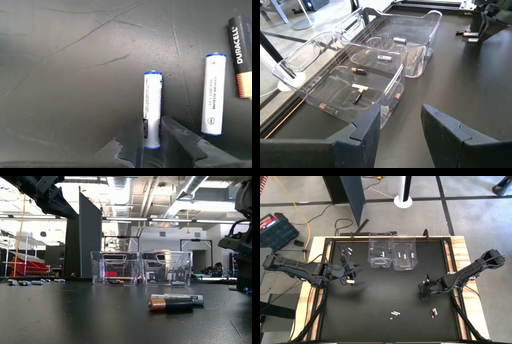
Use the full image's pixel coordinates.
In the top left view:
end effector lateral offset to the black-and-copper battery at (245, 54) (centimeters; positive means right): 4.9
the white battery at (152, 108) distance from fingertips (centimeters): 1.0
